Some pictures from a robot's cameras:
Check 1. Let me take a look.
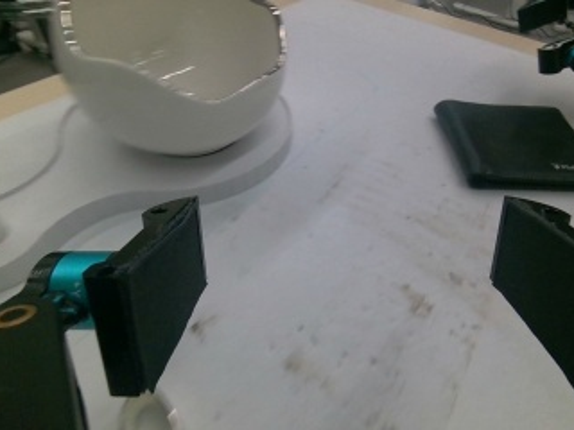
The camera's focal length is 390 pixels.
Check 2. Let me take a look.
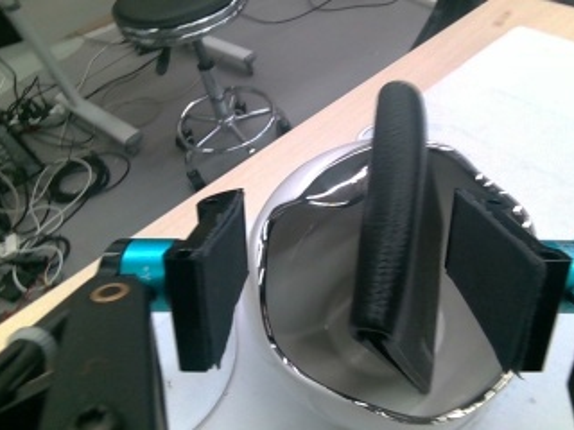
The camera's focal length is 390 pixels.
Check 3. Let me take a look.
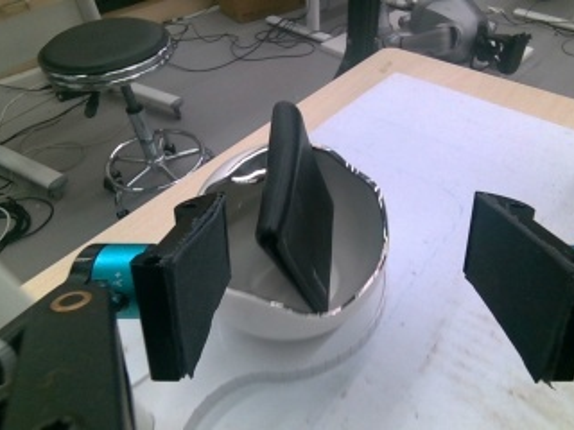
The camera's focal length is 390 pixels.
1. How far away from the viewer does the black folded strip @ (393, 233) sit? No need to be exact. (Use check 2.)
12 centimeters.
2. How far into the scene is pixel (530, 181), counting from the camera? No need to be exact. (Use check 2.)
29 centimeters.
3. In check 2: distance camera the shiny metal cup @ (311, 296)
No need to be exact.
20 centimeters.
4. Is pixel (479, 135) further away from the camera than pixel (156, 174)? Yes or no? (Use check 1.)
Yes.
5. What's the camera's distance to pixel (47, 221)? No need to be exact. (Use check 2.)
126 centimeters.
